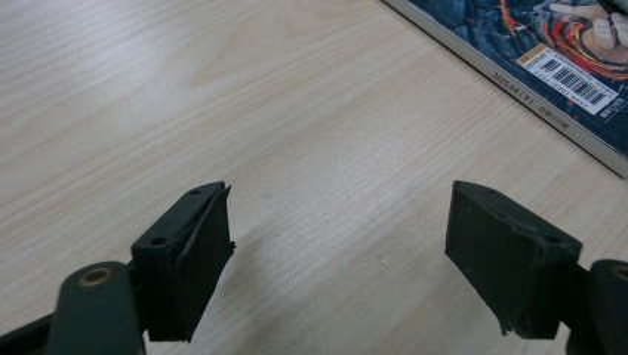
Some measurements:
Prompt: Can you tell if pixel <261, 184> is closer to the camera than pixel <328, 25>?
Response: yes

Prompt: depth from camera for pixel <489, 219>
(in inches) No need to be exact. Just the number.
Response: 3

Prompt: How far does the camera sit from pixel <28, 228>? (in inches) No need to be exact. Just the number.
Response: 5

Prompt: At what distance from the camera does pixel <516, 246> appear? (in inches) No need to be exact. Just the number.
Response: 3

